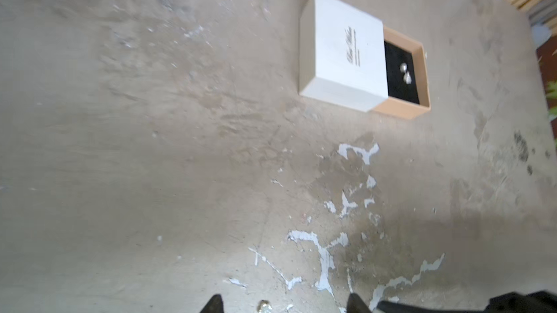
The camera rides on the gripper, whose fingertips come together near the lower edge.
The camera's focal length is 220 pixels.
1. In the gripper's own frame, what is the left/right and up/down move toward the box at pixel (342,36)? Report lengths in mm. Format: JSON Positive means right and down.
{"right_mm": 56, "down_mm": -108}
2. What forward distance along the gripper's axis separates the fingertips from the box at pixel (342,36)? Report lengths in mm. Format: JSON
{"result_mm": 207}
